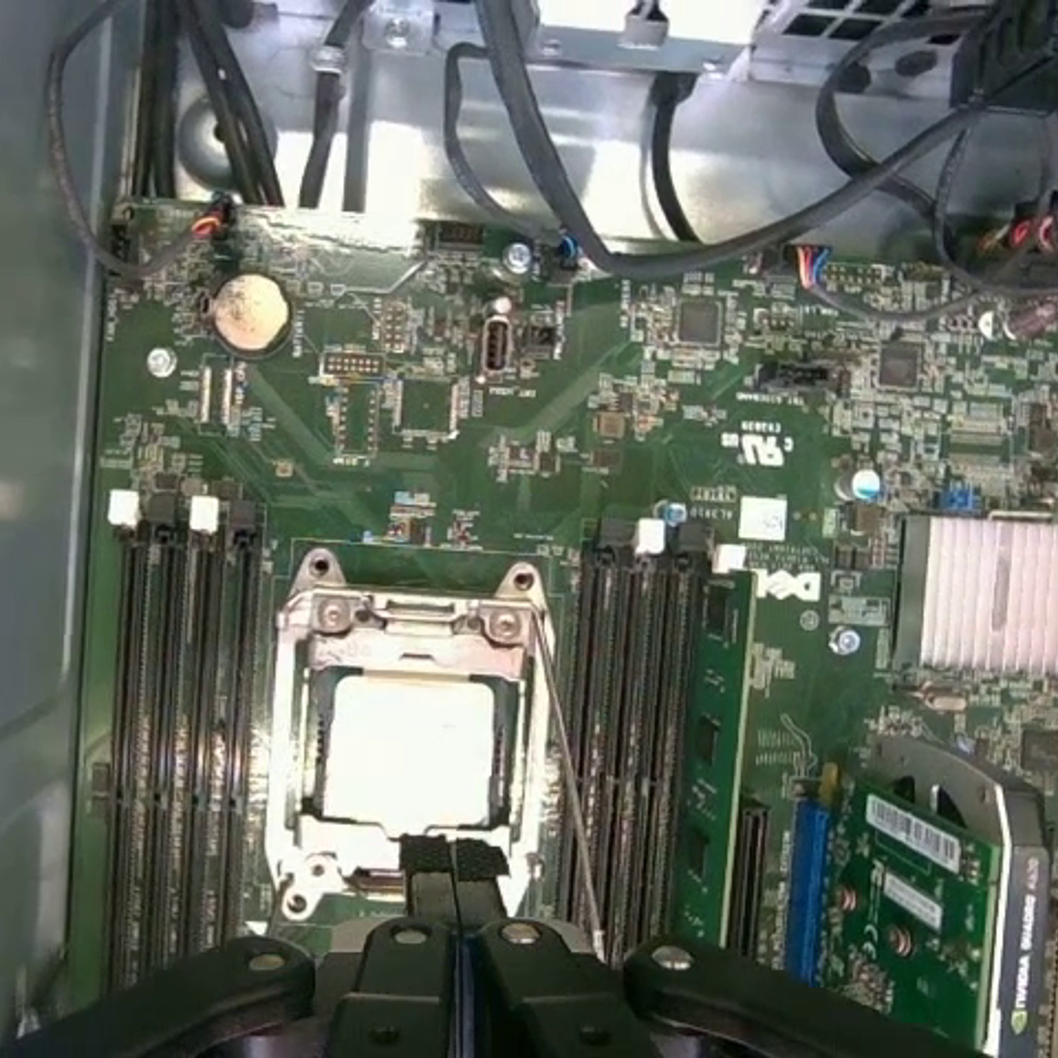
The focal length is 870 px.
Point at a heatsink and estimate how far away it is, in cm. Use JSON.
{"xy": [988, 594], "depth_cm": 23.8}
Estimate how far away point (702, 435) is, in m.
0.246
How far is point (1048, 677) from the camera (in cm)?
25.2
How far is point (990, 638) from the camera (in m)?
0.238
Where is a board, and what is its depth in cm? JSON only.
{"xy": [651, 397], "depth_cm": 24.5}
